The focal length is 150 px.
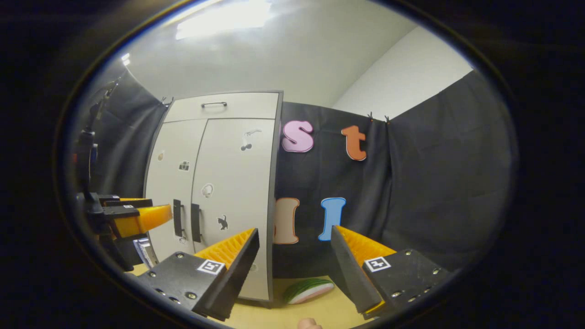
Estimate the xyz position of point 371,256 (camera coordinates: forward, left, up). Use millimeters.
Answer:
(80, -59, -75)

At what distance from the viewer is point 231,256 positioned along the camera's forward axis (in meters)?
0.088

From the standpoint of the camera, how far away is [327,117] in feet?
3.021

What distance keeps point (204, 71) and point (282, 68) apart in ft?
3.429

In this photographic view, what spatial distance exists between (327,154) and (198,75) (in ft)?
6.756

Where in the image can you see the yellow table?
(274, 315)

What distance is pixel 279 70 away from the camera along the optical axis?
1.465 meters

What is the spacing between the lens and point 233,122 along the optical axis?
1.516 ft

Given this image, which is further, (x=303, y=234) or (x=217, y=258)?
(x=303, y=234)

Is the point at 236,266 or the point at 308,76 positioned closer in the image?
the point at 236,266

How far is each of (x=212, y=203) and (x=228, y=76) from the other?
1.949 m

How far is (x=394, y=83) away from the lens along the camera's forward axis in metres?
0.911

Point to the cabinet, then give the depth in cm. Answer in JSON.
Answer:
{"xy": [228, 183], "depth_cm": 41.7}

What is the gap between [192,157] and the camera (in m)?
0.421

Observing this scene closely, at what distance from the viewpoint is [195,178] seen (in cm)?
40.8

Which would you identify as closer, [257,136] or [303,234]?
[257,136]

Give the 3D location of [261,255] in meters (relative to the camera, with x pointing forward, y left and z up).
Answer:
(0.377, 0.099, -0.312)

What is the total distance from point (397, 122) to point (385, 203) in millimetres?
681

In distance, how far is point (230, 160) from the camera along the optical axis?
0.433 meters
